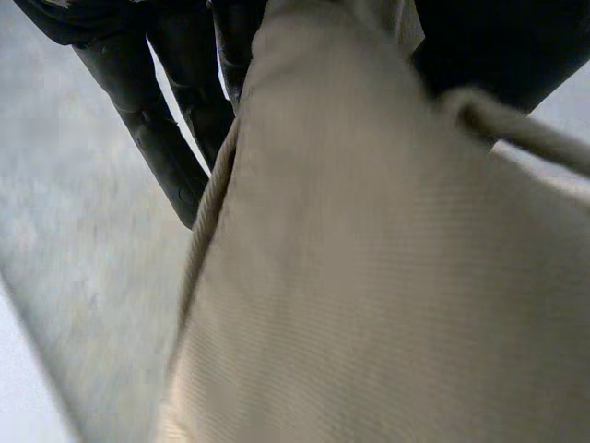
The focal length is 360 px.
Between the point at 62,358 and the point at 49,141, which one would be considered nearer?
the point at 62,358

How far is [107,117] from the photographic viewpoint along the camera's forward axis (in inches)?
27.96

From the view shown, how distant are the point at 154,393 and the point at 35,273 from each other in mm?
291

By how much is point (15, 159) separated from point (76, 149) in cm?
12.7

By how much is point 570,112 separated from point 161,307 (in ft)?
2.364

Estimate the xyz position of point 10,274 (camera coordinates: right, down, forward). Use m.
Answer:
(-0.464, 0.081, 0.582)

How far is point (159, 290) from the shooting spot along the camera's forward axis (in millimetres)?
543

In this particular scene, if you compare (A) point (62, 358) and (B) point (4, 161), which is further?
(B) point (4, 161)

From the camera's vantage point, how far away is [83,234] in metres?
0.600

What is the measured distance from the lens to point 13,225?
2.051 ft

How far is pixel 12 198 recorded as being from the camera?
25.61 inches

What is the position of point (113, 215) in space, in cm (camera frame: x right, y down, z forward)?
(-30.8, -1.5, 60.9)

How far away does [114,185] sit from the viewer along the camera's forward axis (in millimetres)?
636

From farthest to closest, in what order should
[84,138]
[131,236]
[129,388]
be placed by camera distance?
[84,138] → [131,236] → [129,388]

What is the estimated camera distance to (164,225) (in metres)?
0.590

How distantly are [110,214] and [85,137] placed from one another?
194 millimetres

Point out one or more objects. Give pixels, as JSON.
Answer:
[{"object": "tan cloth", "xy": [396, 278]}]

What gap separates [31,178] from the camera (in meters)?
0.665
